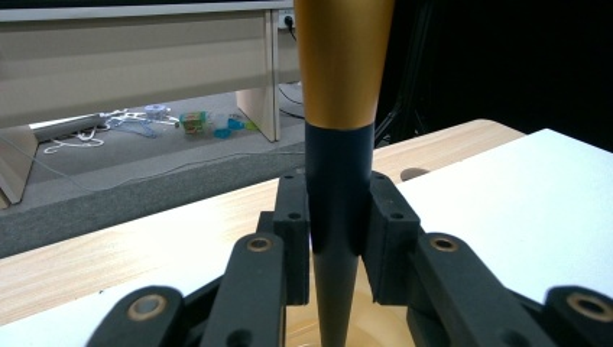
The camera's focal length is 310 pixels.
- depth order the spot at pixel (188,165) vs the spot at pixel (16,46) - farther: the spot at pixel (188,165)
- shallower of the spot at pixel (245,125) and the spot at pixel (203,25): the spot at pixel (203,25)
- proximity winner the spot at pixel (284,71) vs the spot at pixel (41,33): the spot at pixel (41,33)
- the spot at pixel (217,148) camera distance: 1.59 metres
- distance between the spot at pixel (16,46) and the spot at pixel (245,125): 1.02 metres
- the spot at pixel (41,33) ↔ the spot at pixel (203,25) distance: 0.48 metres
